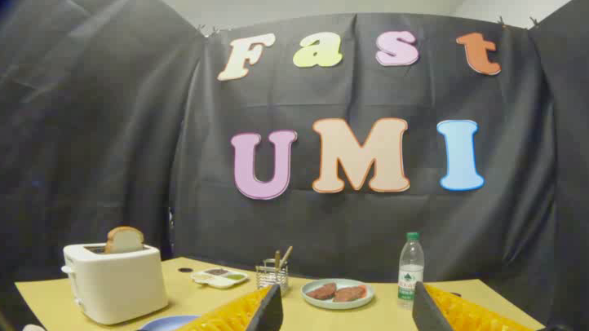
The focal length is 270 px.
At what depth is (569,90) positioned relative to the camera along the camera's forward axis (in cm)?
61.2

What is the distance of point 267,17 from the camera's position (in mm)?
1574

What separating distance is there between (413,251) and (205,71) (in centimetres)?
143.2

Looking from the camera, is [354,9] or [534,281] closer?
[534,281]

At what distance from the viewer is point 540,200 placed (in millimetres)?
675

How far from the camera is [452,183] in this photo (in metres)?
0.863

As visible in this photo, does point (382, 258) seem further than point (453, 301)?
Yes

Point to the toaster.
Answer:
(114, 281)

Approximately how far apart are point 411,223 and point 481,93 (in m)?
0.718

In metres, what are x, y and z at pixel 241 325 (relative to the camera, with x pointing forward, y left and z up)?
(0.098, 0.028, -0.080)

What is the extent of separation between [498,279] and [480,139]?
24.99 inches

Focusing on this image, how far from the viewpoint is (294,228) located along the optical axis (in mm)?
1053

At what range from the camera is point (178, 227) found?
3.859 ft

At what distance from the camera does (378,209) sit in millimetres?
955

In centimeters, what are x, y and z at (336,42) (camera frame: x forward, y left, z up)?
(119.2, -17.4, 70.2)

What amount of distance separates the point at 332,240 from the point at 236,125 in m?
0.739

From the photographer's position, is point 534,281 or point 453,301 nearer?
point 453,301

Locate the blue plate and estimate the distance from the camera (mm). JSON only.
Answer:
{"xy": [166, 324], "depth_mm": 400}

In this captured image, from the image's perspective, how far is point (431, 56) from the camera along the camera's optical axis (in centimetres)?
102.1
